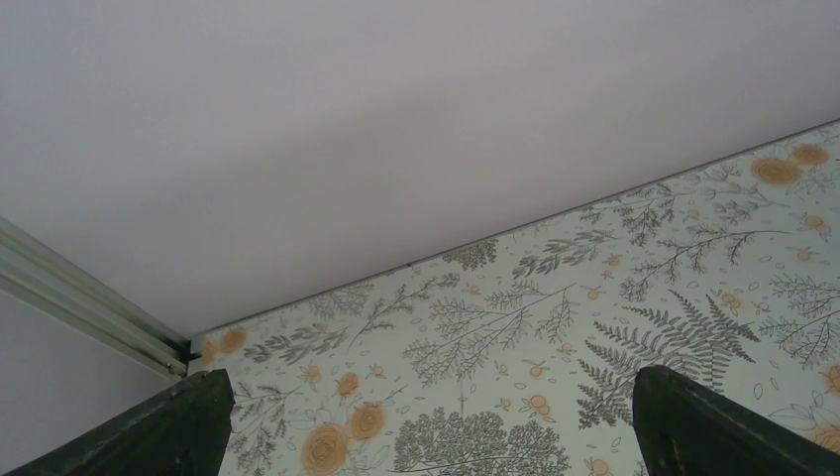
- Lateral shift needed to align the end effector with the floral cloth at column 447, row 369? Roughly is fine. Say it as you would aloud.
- right by seventeen millimetres
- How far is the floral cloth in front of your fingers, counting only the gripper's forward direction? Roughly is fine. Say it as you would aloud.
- two hundred sixteen millimetres
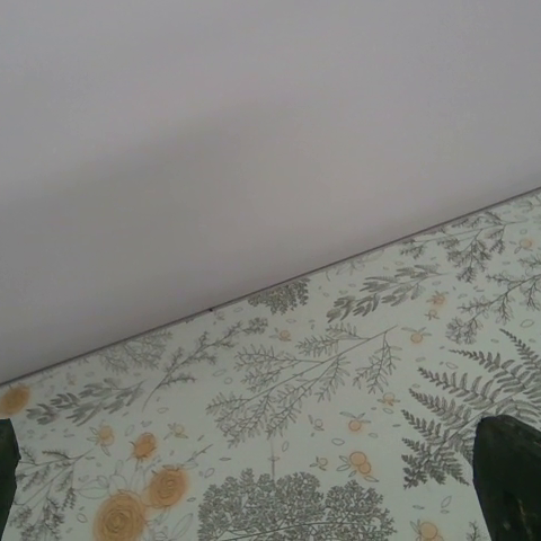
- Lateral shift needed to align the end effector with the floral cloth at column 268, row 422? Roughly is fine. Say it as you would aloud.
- right by twenty-three millimetres
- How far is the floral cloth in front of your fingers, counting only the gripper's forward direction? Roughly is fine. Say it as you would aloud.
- two hundred eighteen millimetres
